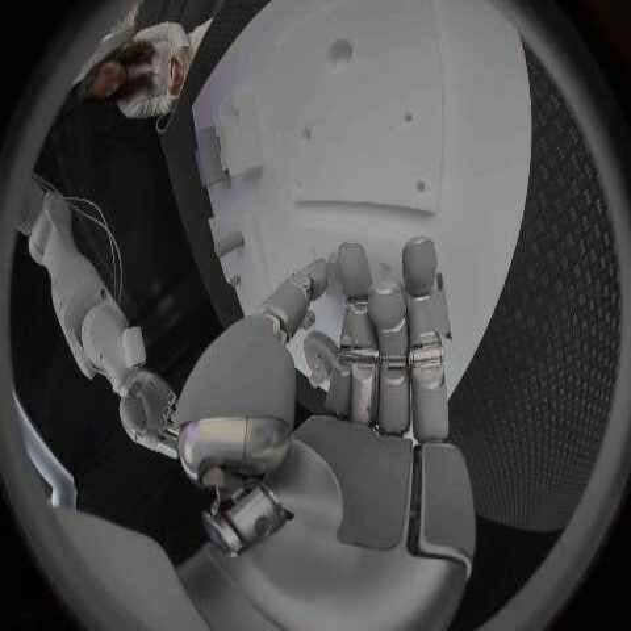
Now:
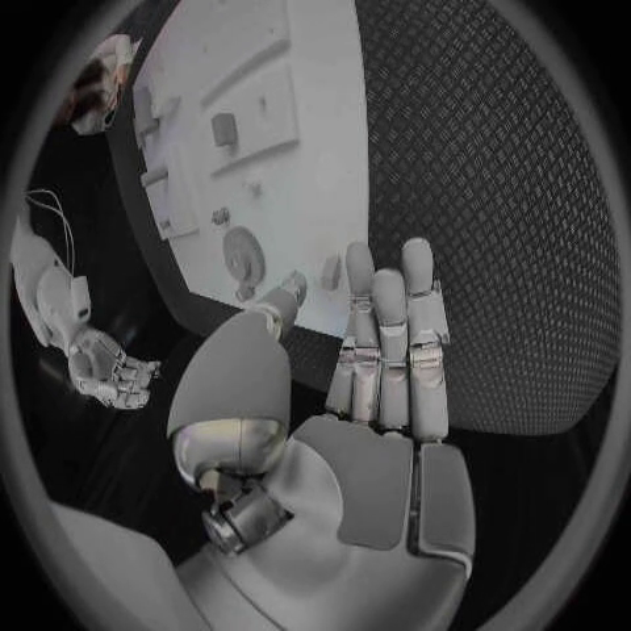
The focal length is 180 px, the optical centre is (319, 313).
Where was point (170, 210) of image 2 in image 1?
[241, 271]
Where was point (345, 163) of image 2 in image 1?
[450, 355]
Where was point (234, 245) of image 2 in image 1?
[318, 349]
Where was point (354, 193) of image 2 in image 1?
[448, 376]
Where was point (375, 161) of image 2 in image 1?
[476, 369]
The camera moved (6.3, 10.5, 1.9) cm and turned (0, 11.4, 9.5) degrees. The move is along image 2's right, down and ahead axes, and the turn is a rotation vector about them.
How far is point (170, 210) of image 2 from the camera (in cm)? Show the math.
In image 1: (241, 271)
Lens distortion: too large to triangulate
Depth: about 21.0 cm
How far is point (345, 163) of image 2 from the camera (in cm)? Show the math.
In image 1: (450, 355)
Lens distortion: too large to triangulate
Depth: about 12.1 cm
